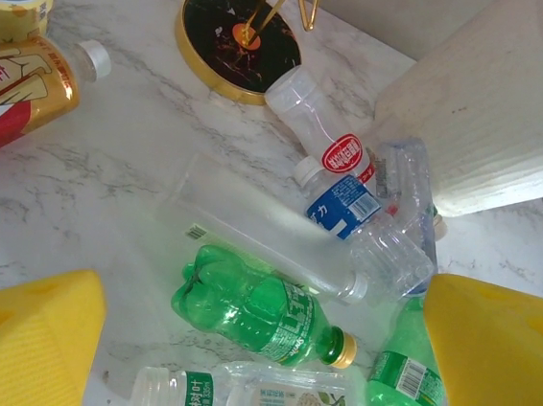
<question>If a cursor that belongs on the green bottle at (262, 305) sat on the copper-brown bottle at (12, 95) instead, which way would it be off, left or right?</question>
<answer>Left.</answer>
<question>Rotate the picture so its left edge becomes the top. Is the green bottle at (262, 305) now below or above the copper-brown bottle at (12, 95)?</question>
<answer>Below.</answer>
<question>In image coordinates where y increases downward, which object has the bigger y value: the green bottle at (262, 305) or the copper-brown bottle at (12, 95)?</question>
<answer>The green bottle.</answer>
